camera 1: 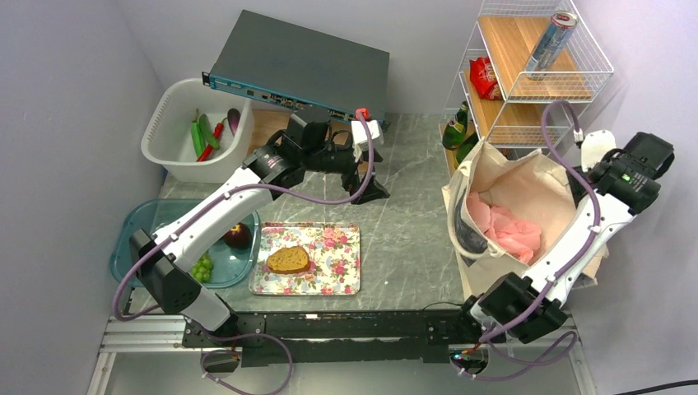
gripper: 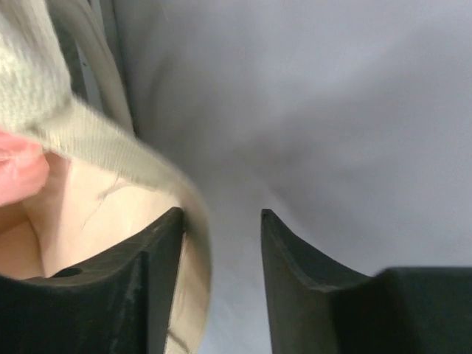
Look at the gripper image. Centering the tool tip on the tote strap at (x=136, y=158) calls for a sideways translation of 3.5 cm to the left.
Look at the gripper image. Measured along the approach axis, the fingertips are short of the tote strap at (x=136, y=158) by 1.1 cm.
